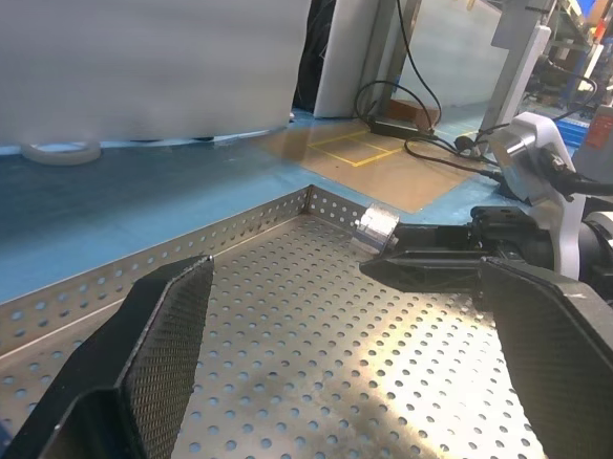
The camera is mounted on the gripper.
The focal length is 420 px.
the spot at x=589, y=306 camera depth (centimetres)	7.4
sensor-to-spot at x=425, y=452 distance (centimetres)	25.9
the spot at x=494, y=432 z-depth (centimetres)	28.2
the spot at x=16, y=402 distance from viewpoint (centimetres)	23.4
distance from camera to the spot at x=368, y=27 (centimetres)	99.9
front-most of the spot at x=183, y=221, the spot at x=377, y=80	spot at x=183, y=221
